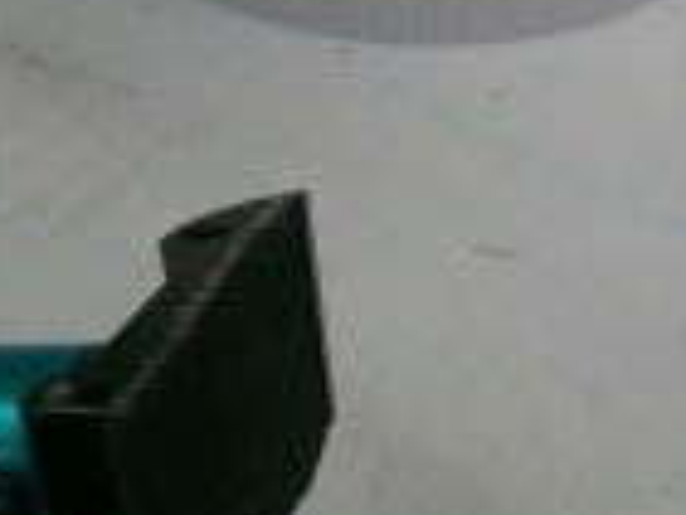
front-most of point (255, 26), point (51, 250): point (51, 250)
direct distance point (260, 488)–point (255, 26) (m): 0.17
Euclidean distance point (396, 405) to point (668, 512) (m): 0.05
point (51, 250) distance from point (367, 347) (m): 0.06
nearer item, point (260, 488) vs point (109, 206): point (260, 488)
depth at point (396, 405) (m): 0.18
